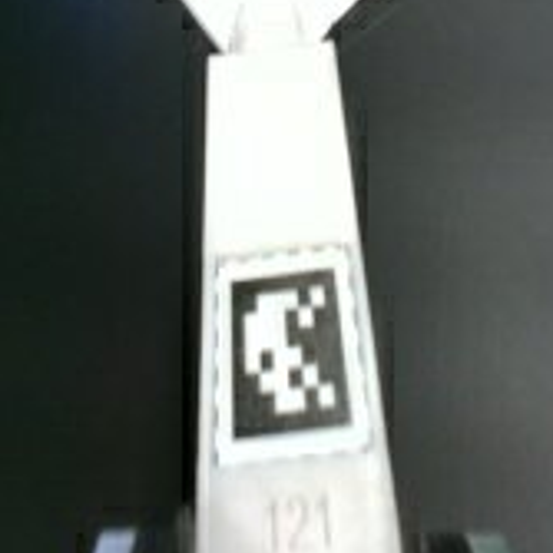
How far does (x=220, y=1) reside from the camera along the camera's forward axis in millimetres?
195

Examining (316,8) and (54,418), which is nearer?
(54,418)

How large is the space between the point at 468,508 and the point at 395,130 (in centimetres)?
6.9

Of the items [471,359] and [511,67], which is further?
[511,67]

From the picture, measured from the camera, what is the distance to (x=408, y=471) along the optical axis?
0.375 ft

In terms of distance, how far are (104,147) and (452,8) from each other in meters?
0.117

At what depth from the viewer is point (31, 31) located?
0.209 meters

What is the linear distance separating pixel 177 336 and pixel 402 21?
0.094m

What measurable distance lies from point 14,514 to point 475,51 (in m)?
0.148

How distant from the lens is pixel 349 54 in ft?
0.562

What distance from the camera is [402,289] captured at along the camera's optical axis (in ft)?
0.435

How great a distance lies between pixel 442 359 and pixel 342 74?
0.068 metres

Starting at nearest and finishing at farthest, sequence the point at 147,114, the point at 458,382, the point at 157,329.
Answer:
the point at 458,382
the point at 157,329
the point at 147,114

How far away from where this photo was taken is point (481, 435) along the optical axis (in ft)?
0.377

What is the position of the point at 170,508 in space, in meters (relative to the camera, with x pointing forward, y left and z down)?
(0.120, 0.024, 0.030)

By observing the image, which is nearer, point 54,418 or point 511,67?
point 54,418

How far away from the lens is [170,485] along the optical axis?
122 millimetres

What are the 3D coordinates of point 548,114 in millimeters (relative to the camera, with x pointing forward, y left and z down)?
(147, -75, -25)

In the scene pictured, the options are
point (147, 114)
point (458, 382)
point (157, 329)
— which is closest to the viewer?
point (458, 382)

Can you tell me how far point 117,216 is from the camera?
160 millimetres

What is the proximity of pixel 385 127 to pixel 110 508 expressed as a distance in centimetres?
9.6

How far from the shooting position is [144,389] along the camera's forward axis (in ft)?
0.439

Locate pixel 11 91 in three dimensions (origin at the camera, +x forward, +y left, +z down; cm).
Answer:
(19.5, 9.9, -3.9)
